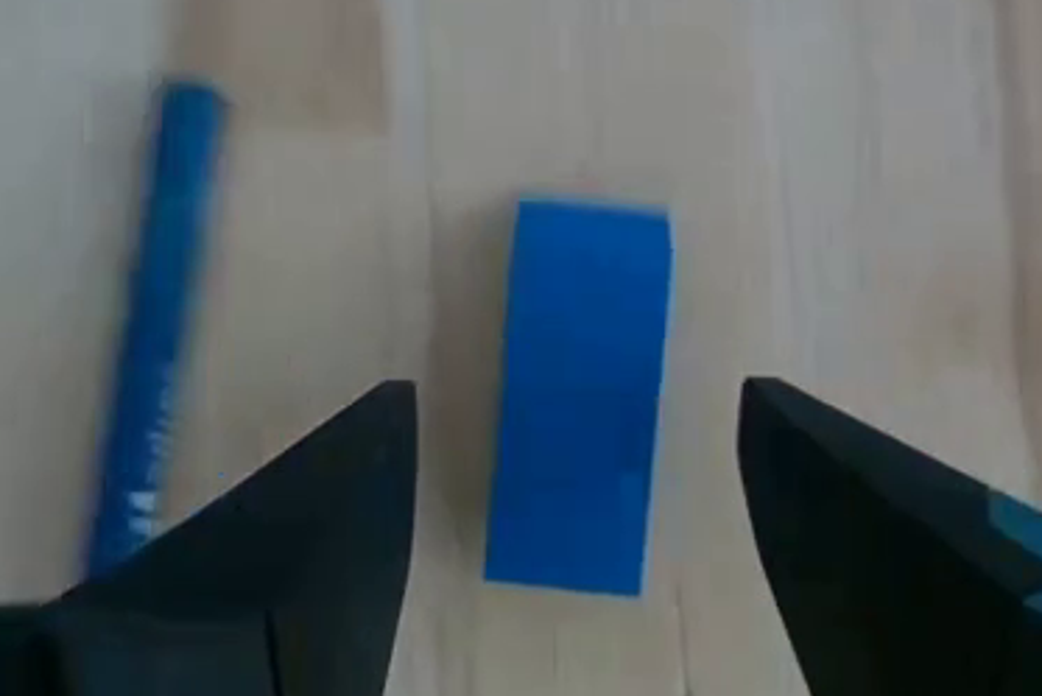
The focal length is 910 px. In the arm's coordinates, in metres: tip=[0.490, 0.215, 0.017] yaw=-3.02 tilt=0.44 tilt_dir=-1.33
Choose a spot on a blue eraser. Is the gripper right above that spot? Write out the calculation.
Blue eraser: at (576, 398)
Spot straight below the gripper: (587, 408)
Offset right in the image ≈ -0.001 m
Offset up in the image ≈ 0.001 m
Image right, in the arm's axes = (cos(yaw), sin(yaw)) = (cos(-3.02), sin(-3.02)) = (-0.993, -0.121)
Image up, in the arm's axes = (-sin(yaw), cos(yaw)) = (0.121, -0.993)
Move = offset right × image right + offset up × image up = -0.001 × (-0.993, -0.121) + 0.001 × (0.121, -0.993) = (0.001, -0.001) m
Goal = tip + move = (0.490, 0.215) + (0.001, -0.001) = (0.491, 0.214) m
Length of the move = √(0.001² + (-0.001)²) = 0.001 m
Lined up (within 0.02 m)? 0.001 < 0.02, so yes
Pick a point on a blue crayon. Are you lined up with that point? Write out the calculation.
Blue crayon: at (155, 328)
Spot straight below the gripper: (587, 408)
Offset right in the image ≈ -0.058 m
Offset up in the image ≈ 0.010 m
Image right, in the arm's axes = (cos(yaw), sin(yaw)) = (cos(-3.02), sin(-3.02)) = (-0.993, -0.121)
Image up, in the arm's axes = (-sin(yaw), cos(yaw)) = (0.121, -0.993)
Move = offset right × image right + offset up × image up = -0.058 × (-0.993, -0.121) + 0.010 × (0.121, -0.993) = (0.059, -0.003) m
Goal = tip + move = (0.490, 0.215) + (0.059, -0.003) = (0.549, 0.212) m
Length of the move = √(0.059² + (-0.003)²) = 0.059 m
Lined up (within 0.02 m)? 0.059 ≥ 0.02, so no
